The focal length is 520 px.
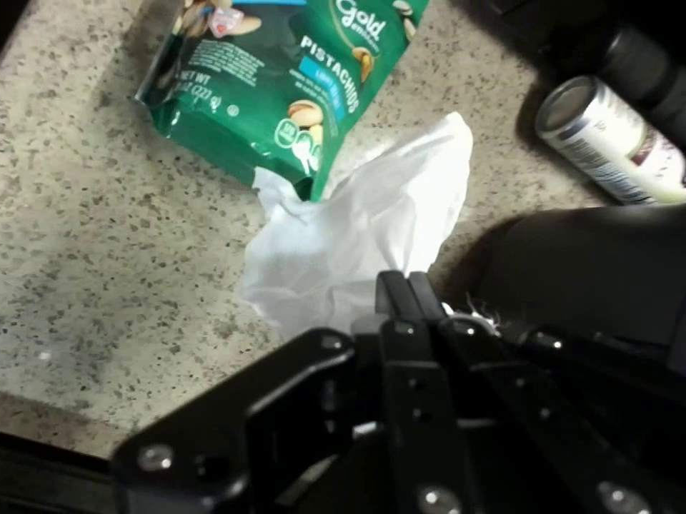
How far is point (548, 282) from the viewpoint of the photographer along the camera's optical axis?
1.058ft

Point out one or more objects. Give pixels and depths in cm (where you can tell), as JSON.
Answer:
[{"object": "napkin", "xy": [344, 249]}, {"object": "air fryer", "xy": [602, 272], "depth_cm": 29.6}, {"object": "can", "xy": [628, 143], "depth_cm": 38.9}]

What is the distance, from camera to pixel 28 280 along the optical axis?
26.1cm

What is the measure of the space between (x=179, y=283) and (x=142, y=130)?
0.289 ft

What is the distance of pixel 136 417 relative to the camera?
11.15 inches

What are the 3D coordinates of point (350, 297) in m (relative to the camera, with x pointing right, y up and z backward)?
(0.002, -0.013, -0.169)

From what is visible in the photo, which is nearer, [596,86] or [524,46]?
[596,86]

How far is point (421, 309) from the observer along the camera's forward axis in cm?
14.3

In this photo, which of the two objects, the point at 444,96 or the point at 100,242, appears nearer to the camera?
the point at 100,242

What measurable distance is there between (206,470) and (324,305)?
9.4 cm

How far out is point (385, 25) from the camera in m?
0.335

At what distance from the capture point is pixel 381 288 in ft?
0.518

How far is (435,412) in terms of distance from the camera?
8.7 cm

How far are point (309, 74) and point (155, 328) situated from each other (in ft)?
0.537

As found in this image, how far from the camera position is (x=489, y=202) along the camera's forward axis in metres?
0.395

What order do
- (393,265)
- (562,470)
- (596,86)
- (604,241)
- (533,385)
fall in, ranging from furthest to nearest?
(596,86) > (604,241) > (393,265) > (533,385) > (562,470)

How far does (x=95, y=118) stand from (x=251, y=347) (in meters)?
0.156

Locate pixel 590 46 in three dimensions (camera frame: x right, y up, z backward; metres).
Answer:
(0.180, 0.154, -0.395)
